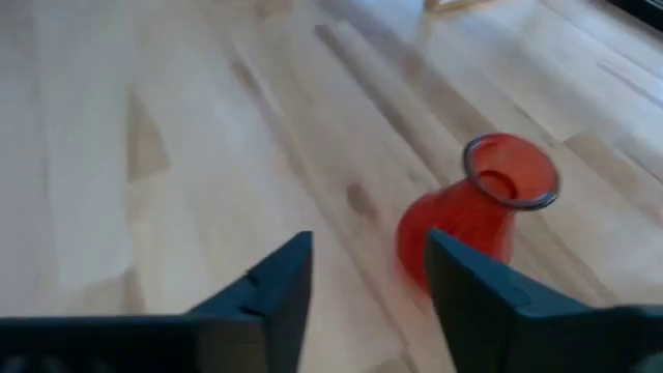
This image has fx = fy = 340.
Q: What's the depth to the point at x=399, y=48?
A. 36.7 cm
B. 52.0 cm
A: A. 36.7 cm
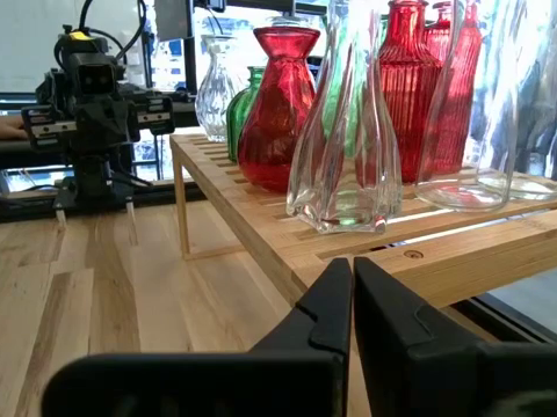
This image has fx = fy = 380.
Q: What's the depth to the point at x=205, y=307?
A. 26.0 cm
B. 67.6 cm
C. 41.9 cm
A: C. 41.9 cm
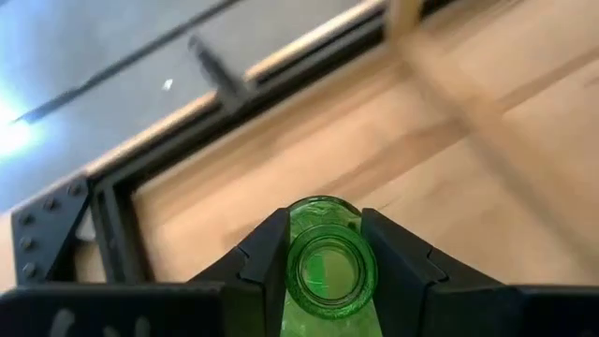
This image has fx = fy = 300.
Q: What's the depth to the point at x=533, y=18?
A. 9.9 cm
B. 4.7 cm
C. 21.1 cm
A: C. 21.1 cm
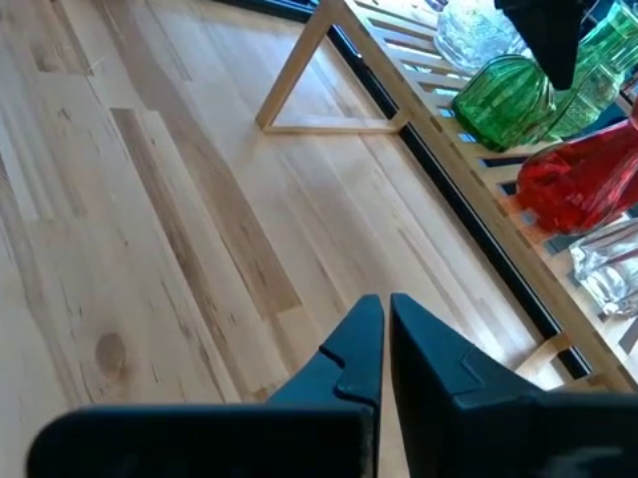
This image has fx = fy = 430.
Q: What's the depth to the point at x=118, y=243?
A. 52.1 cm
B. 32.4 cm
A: B. 32.4 cm
